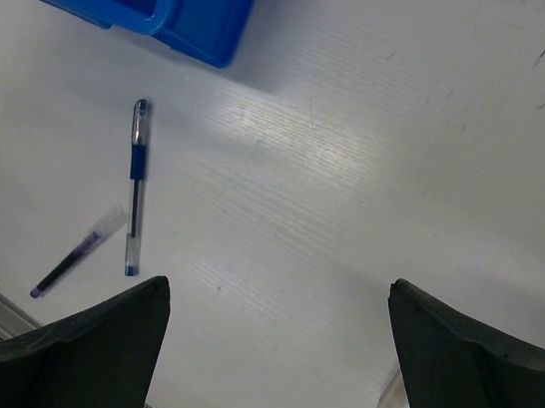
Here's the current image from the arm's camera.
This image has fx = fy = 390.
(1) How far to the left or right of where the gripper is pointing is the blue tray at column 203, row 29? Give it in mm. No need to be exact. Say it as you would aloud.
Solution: fifty-four millimetres left
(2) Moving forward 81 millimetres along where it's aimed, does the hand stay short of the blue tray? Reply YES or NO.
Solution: YES
